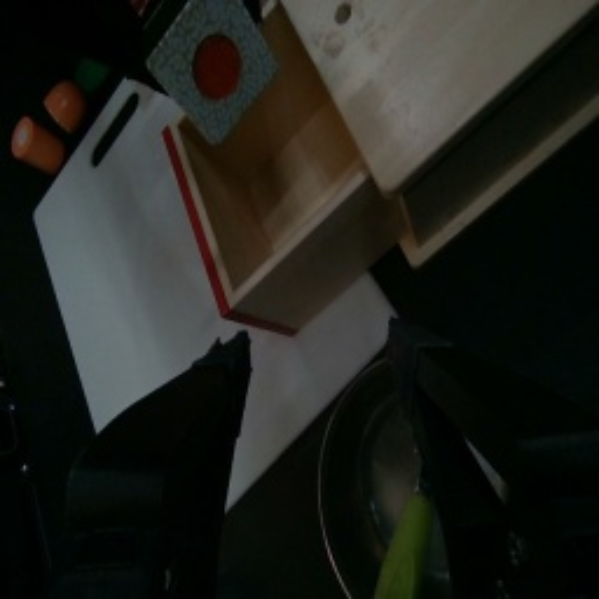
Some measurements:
The estimated depth of the dark bowl seen at x=387, y=504 from the camera is 22.4 cm.
The estimated depth of point x=384, y=97 from the camera is 15.5 cm.
The estimated depth of point x=373, y=216 from the camera is 19.5 cm.
